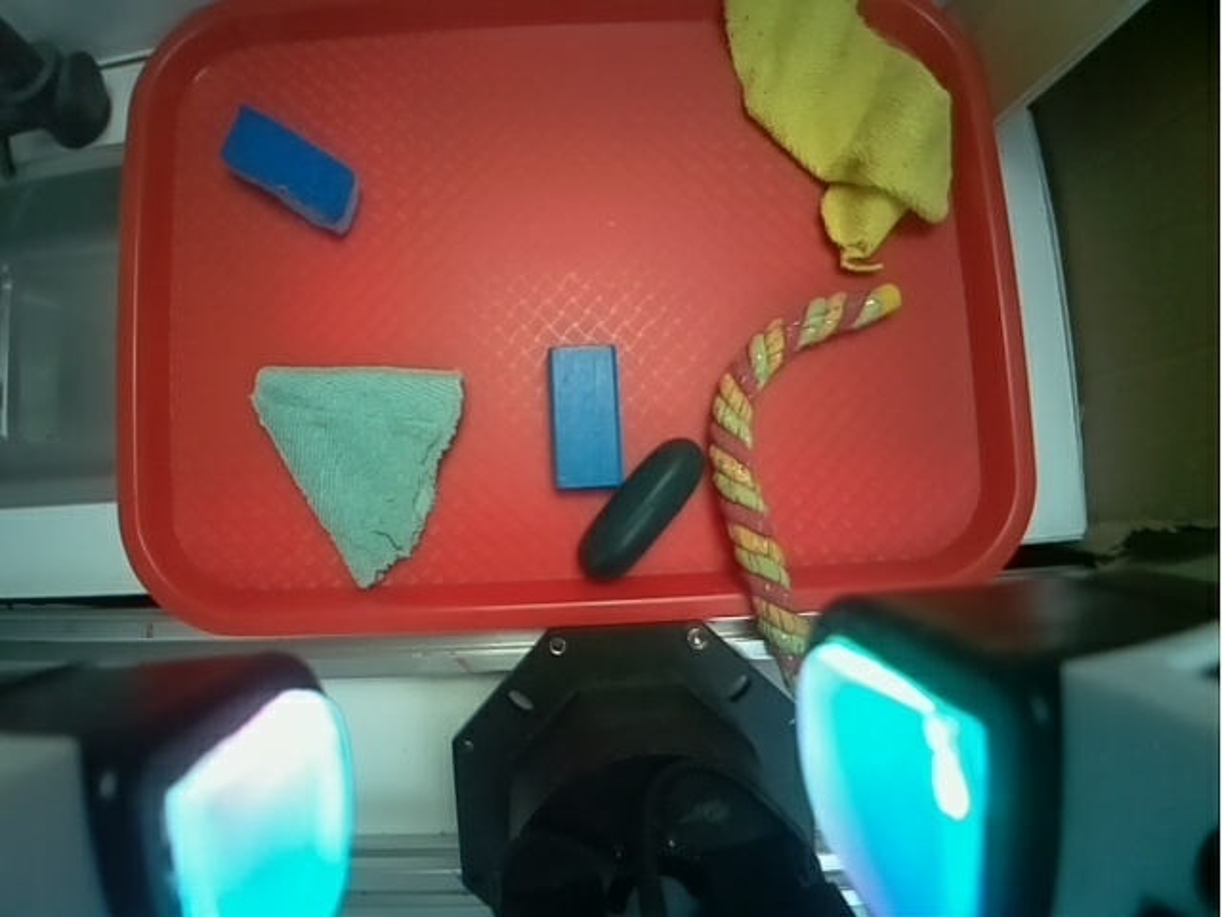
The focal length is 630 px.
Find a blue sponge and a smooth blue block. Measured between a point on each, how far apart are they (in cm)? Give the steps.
Blue sponge: pixel (287, 169), depth ≈ 27.5 cm
Smooth blue block: pixel (587, 415), depth ≈ 27.7 cm
Gap in the image plane ≈ 17.5 cm
Depth gap = 27.7 - 27.5 = 0.2 cm
Straight-line distance = √(gap in the image plane² + depth gap²) = √(17.5² + 0.2²) = 17.5 cm
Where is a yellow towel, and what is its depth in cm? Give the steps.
Pixel: (839, 104)
Opposite edges: (782, 148), (923, 63)
Apparent size = √((923 - 782)² + (148 - 63)²) = 165 px
Actual size ≈ 7.1 cm
Depth = focal length × actual size / apparent size = 630 × 7.1 / 165 = 27.1 cm
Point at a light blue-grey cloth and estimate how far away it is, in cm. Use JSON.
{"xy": [365, 461], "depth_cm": 27.5}
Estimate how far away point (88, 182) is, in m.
0.291
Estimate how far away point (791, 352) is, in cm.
28.6
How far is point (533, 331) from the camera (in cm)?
28.8
